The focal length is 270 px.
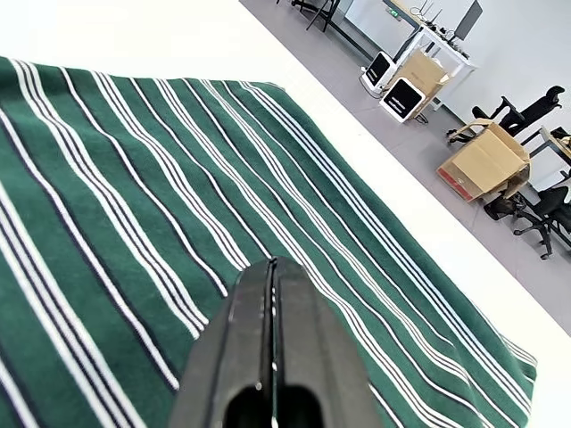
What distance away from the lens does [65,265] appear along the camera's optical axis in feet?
0.407

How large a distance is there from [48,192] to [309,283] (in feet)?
0.463

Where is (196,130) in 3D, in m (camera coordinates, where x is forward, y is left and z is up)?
(0.216, 0.070, 0.081)

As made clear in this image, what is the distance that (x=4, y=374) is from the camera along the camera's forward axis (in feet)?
0.323

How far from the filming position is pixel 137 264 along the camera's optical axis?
0.446ft

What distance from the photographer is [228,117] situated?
0.244m

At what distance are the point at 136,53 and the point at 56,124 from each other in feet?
0.407

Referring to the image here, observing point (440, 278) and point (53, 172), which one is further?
point (440, 278)

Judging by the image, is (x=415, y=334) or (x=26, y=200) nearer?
(x=26, y=200)

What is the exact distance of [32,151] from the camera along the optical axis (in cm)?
14.1

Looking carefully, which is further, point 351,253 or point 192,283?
point 351,253

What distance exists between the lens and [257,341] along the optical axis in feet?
0.202

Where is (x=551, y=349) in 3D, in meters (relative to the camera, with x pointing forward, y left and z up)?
(0.284, -0.286, -0.125)

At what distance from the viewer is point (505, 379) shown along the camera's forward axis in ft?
0.703

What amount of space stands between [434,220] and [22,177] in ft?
1.194

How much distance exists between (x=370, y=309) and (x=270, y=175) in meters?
0.133

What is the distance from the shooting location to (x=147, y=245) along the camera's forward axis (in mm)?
143

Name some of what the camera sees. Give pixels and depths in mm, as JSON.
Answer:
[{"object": "striped cloth", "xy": [134, 205], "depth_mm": 150}]
